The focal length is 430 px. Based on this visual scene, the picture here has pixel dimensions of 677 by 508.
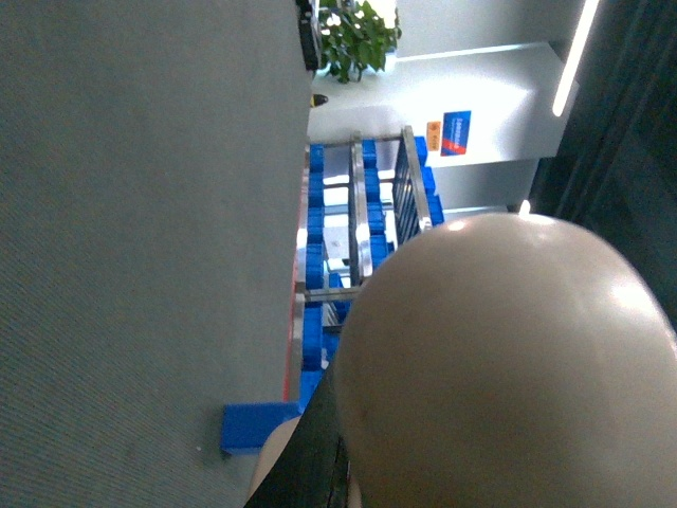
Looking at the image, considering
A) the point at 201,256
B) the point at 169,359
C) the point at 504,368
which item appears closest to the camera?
the point at 504,368

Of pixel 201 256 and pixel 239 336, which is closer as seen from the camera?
pixel 201 256

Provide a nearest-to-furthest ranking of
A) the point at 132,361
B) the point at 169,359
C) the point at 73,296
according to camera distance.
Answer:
the point at 73,296, the point at 132,361, the point at 169,359

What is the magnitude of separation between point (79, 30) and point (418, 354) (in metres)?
0.29

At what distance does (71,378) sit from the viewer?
22.3 cm

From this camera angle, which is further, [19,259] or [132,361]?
[132,361]

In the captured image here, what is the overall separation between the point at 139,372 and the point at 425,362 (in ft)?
0.90

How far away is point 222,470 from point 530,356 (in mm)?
433

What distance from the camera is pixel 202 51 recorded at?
0.45 meters

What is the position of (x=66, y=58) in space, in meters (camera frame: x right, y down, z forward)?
(-0.156, -0.113, 0.232)

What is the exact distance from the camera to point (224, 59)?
524mm

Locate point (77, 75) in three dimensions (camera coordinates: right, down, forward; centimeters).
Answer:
(-15.5, -10.7, 24.0)

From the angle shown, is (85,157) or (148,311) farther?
(148,311)

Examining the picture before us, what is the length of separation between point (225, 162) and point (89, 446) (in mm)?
346

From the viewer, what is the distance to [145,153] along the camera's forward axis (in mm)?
312

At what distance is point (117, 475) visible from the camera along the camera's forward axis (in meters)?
0.26

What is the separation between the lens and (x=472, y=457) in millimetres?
61

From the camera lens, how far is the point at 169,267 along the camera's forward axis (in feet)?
1.12

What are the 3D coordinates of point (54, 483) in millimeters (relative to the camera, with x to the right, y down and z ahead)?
(-145, 109, 208)

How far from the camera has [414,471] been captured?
0.07m

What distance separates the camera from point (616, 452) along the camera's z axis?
2.32 inches

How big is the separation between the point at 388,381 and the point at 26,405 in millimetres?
205

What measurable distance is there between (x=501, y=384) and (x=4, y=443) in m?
0.22
